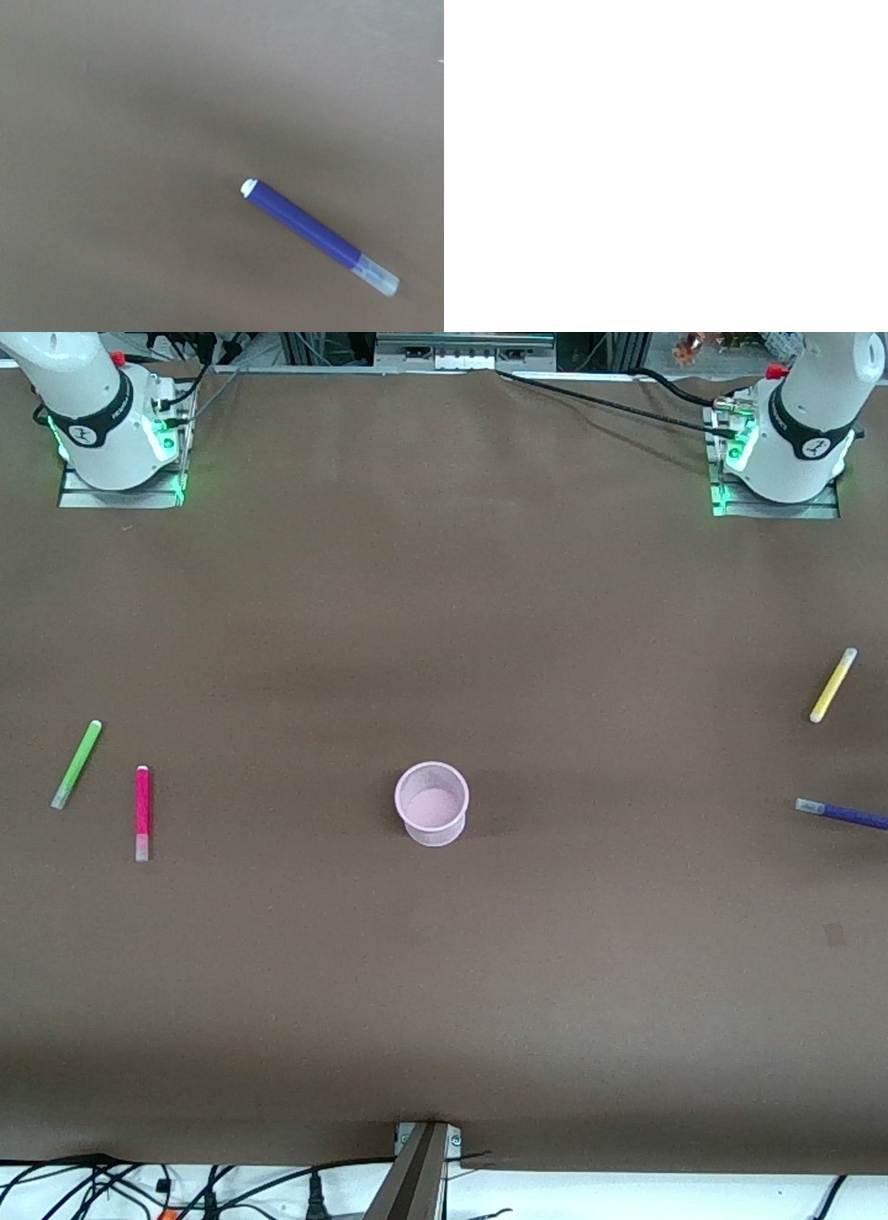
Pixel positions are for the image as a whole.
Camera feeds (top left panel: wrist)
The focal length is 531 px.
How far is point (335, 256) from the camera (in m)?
0.381
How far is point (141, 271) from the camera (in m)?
0.393
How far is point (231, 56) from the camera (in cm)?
35.0
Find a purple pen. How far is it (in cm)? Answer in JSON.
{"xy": [319, 237], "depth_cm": 37.7}
